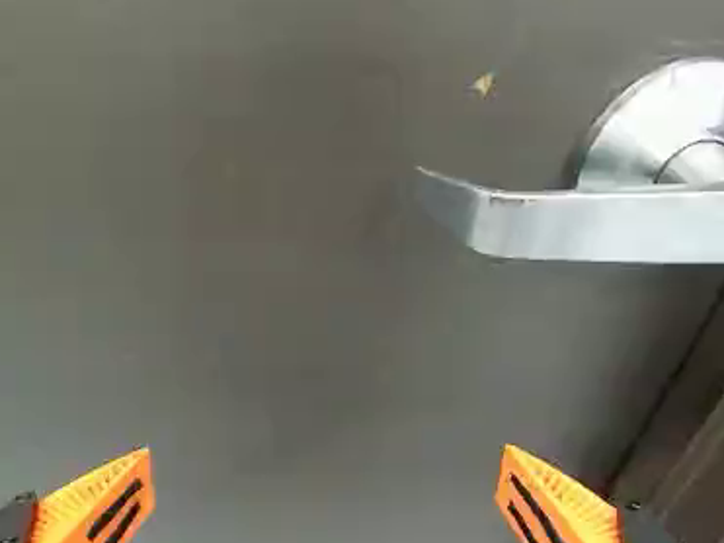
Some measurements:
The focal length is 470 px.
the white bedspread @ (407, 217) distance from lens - Not visible.
greater camera distance (the silver handle @ (609, 223), point (254, 417)) - Point (254, 417).
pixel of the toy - Toy not found.
